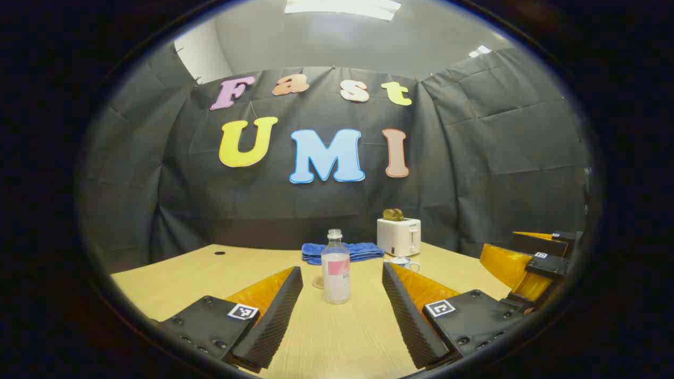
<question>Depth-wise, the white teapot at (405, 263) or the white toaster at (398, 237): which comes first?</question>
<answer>white teapot</answer>
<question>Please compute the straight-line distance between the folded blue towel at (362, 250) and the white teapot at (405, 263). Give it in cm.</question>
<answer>29.0</answer>
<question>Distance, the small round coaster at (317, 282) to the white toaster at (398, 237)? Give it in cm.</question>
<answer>38.5</answer>
